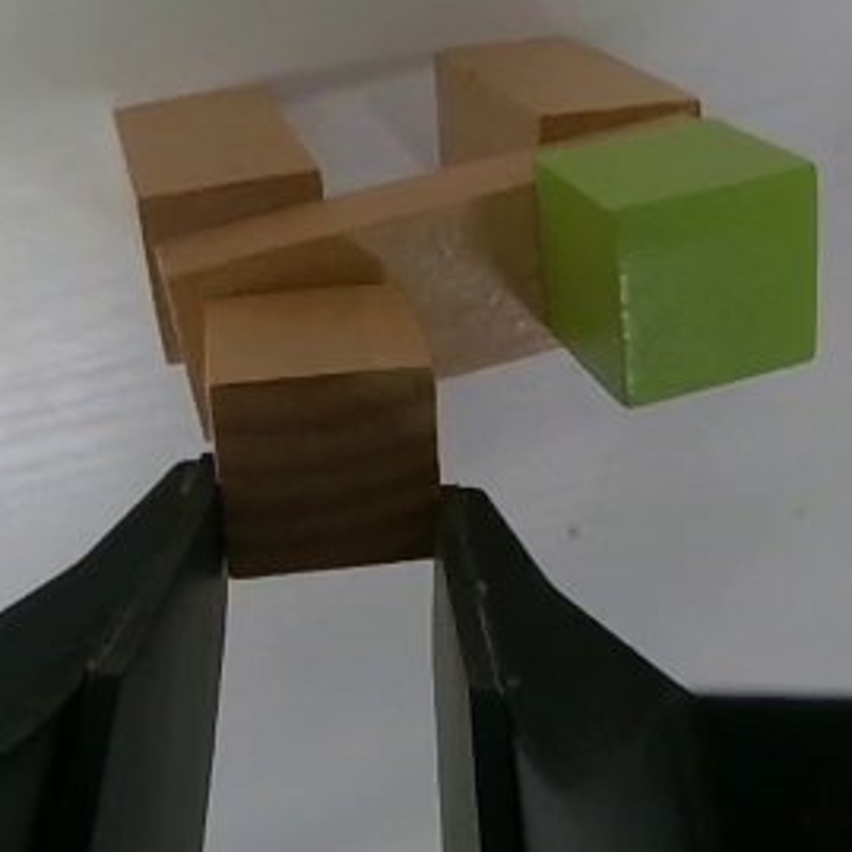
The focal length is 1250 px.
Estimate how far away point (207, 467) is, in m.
0.147
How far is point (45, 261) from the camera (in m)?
0.209
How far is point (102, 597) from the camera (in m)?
0.102
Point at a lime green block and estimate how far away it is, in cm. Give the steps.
Position in the image: (679, 226)
Endpoints: (542, 272), (814, 251)
Span in pixels = √((814 − 542)² + (272 − 251)²) = 273 px
Real span ≈ 3.2 cm
Distance = focal length × real span ÷ span in pixels = 1250 × 3.2 ÷ 273 = 14.7 cm
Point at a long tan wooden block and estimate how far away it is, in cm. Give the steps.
Position in the image: (213, 159)
Endpoints: (143, 236), (319, 198)
Span in pixels = √((319 − 143)² + (236 − 198)²) = 180 px
Real span ≈ 2.3 cm
Distance = focal length × real span ÷ span in pixels = 1250 × 2.3 ÷ 180 = 16.0 cm
